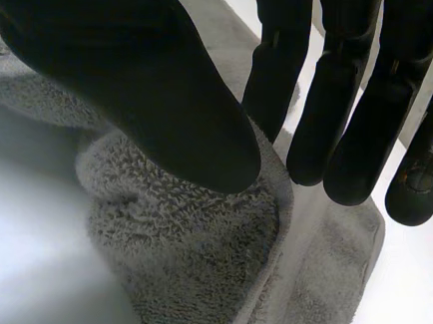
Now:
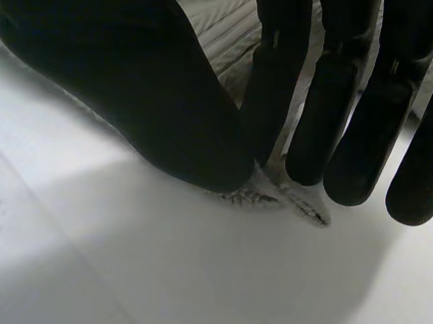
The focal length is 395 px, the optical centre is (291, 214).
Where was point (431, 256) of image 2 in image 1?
out of view
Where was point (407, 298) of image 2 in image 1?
out of view
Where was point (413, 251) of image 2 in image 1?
out of view
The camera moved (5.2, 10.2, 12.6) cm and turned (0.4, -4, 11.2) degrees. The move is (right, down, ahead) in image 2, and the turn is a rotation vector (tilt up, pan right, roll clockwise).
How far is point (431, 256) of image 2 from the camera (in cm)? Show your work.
Same point in image 1: out of view, so can't triangulate
Depth ≈ 17.7 cm
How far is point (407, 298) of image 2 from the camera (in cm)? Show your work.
Same point in image 1: out of view, so can't triangulate
Depth ≈ 15.2 cm
